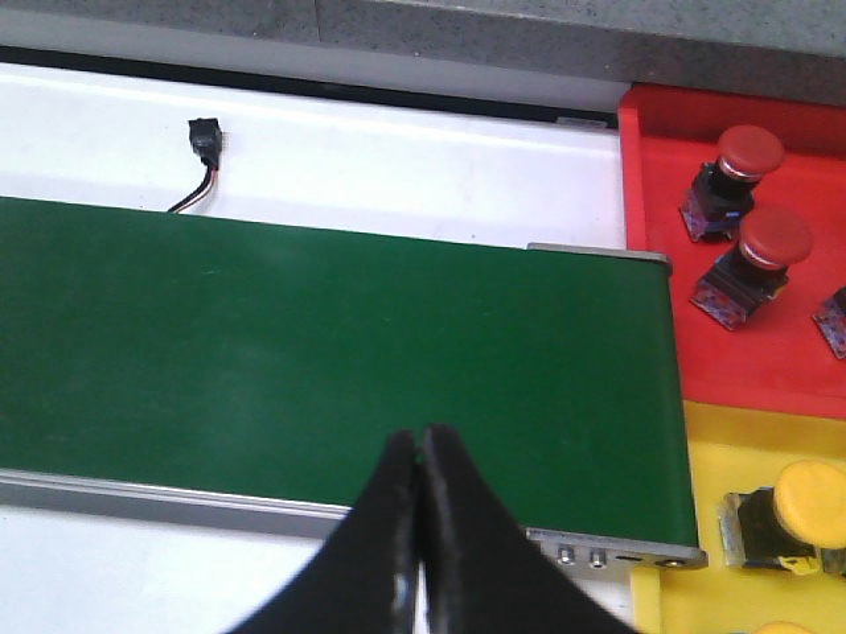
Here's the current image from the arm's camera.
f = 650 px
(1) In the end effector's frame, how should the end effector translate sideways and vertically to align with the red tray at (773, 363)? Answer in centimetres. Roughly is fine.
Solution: Right: 21 cm and down: 10 cm.
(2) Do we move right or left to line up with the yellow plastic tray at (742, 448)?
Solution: Right.
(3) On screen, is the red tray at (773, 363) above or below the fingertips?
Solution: Above.
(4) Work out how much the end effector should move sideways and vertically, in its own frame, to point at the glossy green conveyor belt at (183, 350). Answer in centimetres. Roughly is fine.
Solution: Left: 12 cm and down: 6 cm.
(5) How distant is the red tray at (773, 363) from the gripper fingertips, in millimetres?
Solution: 353 mm.
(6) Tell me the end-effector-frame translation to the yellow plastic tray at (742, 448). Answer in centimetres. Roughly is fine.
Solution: Right: 18 cm, down: 14 cm and forward: 22 cm.
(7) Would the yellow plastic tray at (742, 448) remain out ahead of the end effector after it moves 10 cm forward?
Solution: Yes.
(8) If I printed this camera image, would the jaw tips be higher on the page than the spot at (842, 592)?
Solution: Yes.
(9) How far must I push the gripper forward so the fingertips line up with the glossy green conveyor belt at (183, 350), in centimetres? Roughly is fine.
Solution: 19 cm.
